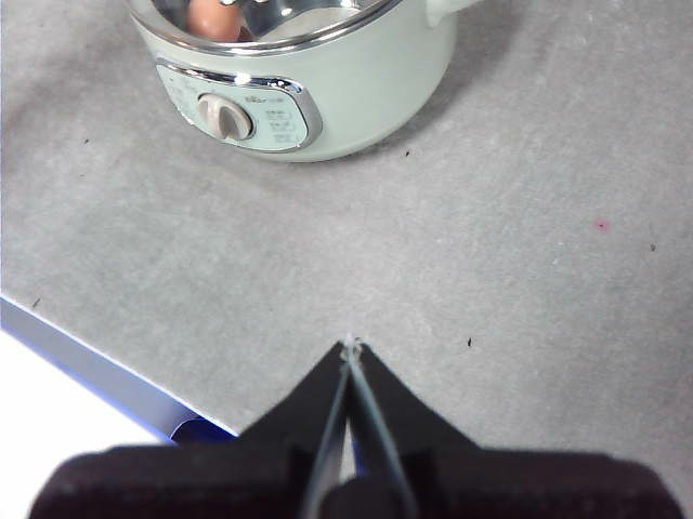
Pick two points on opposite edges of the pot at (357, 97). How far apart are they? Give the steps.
True size: about 21.6 cm
Edge pixels: (160, 81), (441, 81)
Size in the image = 441 - 160 = 281 px
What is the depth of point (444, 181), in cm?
39.3
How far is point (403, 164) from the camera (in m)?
0.404
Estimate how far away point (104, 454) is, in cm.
5.6
